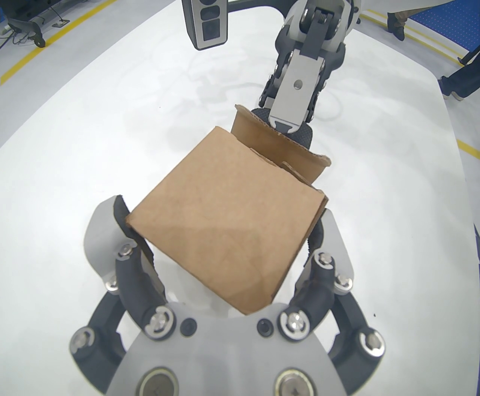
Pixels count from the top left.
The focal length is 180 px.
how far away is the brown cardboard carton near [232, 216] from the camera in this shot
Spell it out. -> Nine centimetres.
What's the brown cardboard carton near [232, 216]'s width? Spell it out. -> Eight centimetres.
